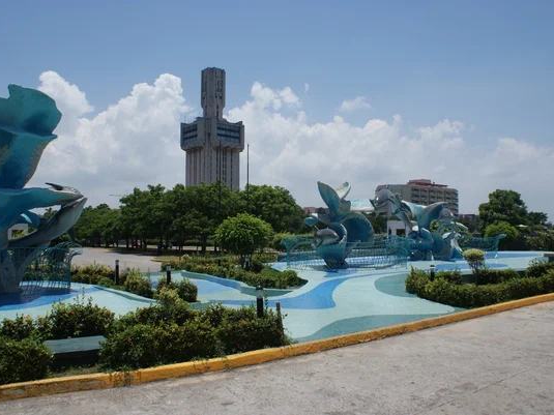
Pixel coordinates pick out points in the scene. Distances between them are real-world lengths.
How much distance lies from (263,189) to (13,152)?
40540mm

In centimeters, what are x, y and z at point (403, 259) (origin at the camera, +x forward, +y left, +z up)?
(2288, -626, -257)

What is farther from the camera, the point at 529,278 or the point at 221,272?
the point at 221,272

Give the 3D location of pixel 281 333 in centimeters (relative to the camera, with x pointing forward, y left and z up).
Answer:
(832, -8, -227)

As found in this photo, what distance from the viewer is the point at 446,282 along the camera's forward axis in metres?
13.7

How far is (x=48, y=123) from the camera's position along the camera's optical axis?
14.0 m

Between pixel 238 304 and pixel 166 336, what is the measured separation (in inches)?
291

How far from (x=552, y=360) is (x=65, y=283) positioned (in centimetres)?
1352

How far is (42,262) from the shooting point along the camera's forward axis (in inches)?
568

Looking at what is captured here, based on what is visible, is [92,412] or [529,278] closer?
[92,412]

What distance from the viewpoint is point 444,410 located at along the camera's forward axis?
557 centimetres

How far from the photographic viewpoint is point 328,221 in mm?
22632

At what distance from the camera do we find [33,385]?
20.2ft

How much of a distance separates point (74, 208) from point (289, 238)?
36.5 feet

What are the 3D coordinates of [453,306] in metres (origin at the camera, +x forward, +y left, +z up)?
(12.67, -4.84, -2.73)

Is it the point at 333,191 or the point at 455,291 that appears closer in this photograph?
the point at 455,291

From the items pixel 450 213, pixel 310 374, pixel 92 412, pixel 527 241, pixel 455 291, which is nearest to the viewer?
pixel 92 412

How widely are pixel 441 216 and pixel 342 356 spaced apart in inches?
844

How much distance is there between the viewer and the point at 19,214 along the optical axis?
536 inches

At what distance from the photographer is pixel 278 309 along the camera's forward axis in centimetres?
877

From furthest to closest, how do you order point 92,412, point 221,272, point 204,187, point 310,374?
point 204,187 > point 221,272 > point 310,374 > point 92,412

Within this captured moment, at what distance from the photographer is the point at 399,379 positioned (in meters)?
6.74

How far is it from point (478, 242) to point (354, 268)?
15815 millimetres
